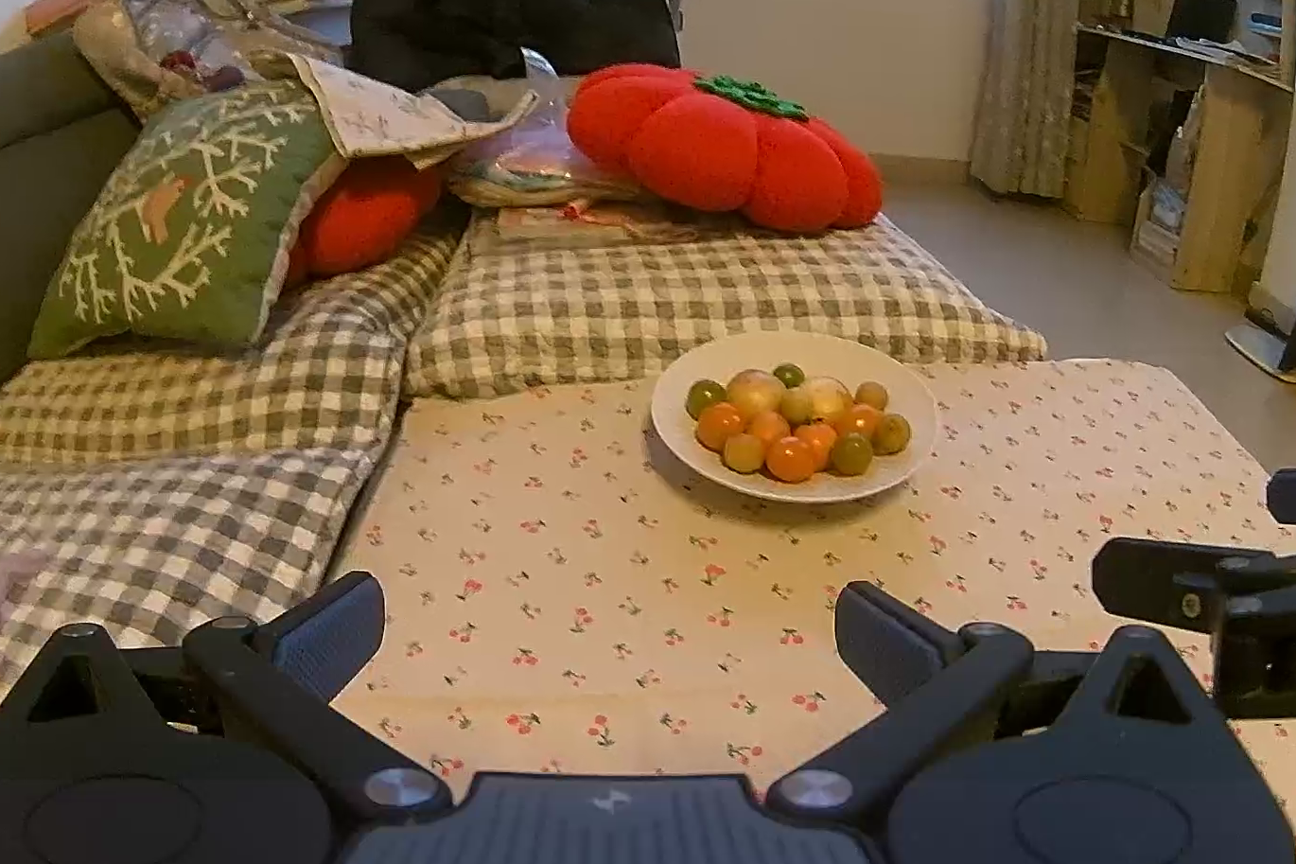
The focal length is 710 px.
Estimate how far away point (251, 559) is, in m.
0.395
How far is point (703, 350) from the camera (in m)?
0.573
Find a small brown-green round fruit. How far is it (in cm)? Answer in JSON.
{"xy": [891, 436], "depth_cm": 46.6}
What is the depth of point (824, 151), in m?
0.680
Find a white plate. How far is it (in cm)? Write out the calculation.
Location: (822, 356)
Edge pixels: (652, 403), (937, 431)
Span in pixels = √((937 - 652)² + (431 - 403)²) = 286 px
Actual span ≈ 21.1 cm
Distance = focal length · actual span / span in pixels = 710 · 21.1 / 286 = 52.4 cm
